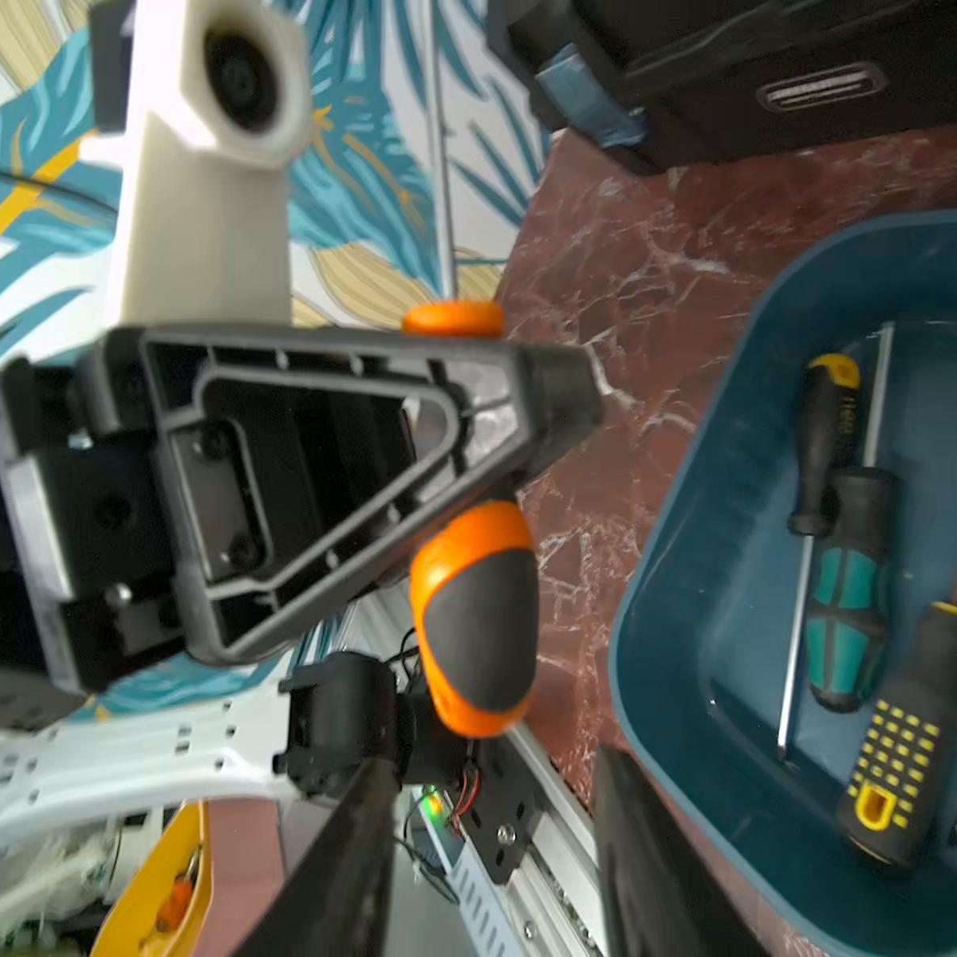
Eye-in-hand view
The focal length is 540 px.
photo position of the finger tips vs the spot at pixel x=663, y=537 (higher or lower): lower
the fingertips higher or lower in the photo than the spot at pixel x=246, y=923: higher
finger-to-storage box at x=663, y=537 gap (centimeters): 20
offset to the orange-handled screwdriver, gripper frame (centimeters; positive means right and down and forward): +0, -2, +1
